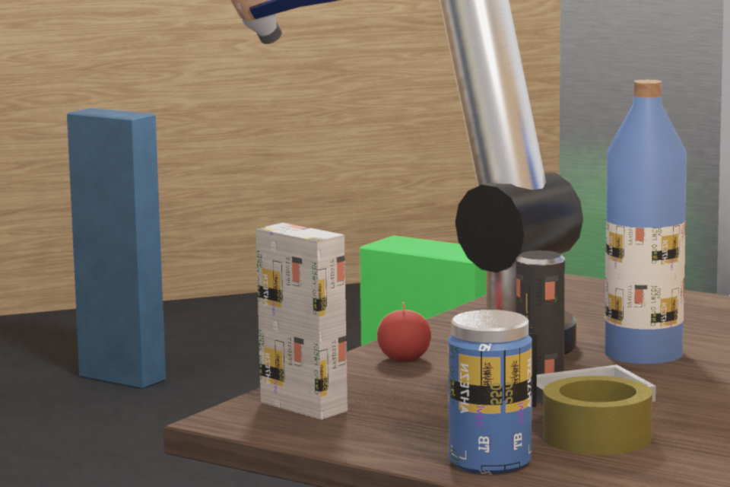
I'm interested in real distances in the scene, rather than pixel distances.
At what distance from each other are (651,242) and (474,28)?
309 millimetres

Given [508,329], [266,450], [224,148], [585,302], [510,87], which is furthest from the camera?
[224,148]

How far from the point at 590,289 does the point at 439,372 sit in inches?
16.71

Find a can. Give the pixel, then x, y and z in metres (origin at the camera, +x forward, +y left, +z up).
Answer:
(543,304), at (2.157, -0.192, -0.066)

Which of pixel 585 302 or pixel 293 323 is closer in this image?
pixel 293 323

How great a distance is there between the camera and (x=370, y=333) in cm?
454.6

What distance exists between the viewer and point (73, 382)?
4.91 meters

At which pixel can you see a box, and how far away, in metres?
(302, 319), 2.043 metres

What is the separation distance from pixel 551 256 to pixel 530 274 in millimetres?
32

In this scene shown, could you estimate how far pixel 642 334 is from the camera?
7.305 feet

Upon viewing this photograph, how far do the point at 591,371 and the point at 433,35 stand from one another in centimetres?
370.8

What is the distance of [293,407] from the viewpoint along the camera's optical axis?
2.08m

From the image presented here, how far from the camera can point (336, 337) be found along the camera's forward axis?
6.716 ft

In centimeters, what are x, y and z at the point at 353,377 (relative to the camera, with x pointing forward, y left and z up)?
(220.0, 1.3, -14.7)

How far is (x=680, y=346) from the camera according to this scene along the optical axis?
225.2cm

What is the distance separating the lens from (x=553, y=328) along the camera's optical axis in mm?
2166

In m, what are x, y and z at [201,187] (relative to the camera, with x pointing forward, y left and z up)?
(5.666, 0.465, 0.158)

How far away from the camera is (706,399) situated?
209.7 centimetres

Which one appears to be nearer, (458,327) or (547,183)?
(458,327)
